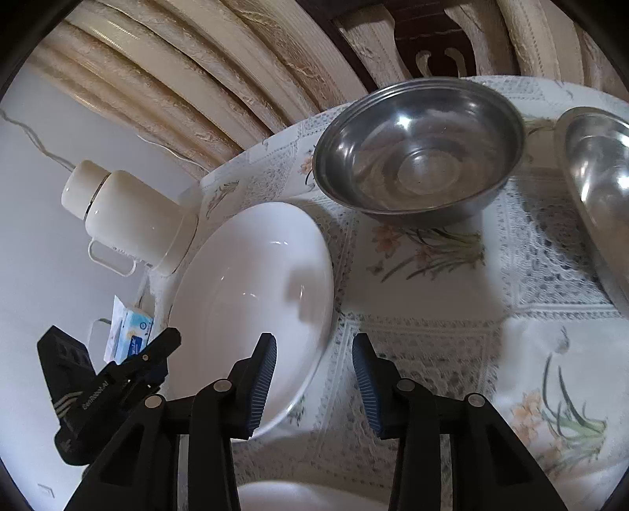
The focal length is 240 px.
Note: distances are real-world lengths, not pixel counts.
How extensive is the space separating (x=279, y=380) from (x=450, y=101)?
0.24 meters

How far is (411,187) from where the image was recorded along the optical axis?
0.16m

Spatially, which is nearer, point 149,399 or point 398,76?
point 149,399

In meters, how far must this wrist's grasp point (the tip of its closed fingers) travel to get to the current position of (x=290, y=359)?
0.04

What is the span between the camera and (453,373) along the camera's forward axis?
104mm

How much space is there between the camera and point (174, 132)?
65.0 centimetres

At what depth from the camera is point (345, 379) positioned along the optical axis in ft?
0.45

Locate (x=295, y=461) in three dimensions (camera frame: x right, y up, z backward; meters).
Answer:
(-0.014, -0.124, -0.128)

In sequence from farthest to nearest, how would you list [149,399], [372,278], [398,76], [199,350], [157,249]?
[398,76], [157,249], [199,350], [372,278], [149,399]

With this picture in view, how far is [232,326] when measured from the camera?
0.699 feet

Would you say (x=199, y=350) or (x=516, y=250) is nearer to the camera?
(x=516, y=250)

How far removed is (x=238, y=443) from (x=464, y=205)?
22.4cm

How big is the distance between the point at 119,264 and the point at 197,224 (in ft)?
0.54

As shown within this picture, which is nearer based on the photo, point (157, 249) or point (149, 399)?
point (149, 399)

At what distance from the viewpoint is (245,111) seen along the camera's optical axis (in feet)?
1.72

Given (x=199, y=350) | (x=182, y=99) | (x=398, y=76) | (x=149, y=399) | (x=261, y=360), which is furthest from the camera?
(x=182, y=99)

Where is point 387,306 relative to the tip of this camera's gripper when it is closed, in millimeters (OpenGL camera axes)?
(42, 18, -12)

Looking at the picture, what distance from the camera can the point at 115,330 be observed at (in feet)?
1.03

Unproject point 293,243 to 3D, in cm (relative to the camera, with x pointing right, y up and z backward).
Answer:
(-1.9, 2.8, -20.0)

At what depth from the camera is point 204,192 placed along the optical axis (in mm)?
405

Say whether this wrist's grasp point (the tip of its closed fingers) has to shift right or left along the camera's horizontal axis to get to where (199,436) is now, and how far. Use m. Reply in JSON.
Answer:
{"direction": "left", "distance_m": 0.034}

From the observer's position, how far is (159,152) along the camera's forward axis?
741 mm

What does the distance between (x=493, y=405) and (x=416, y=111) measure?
0.675 ft

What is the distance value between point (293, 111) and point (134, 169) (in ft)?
2.37

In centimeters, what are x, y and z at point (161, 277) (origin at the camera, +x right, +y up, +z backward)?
(-28.6, -0.2, -38.2)

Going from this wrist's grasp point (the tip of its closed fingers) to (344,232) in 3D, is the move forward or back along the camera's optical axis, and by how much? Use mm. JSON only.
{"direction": "forward", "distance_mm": 54}

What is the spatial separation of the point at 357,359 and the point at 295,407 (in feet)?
0.24
